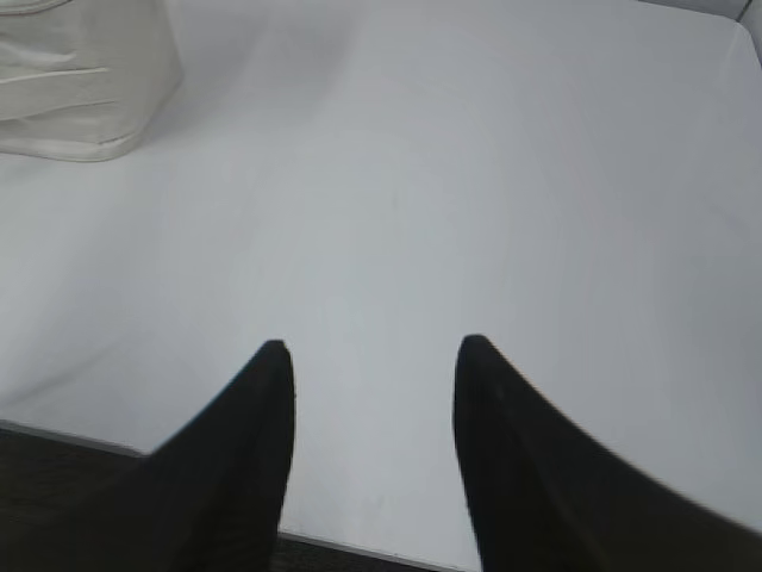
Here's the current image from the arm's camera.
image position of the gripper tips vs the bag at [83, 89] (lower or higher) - Lower
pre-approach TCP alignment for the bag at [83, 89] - Left 7.0 in, up 0.8 in
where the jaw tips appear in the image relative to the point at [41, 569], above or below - Above
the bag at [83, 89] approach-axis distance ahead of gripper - 11.1 in
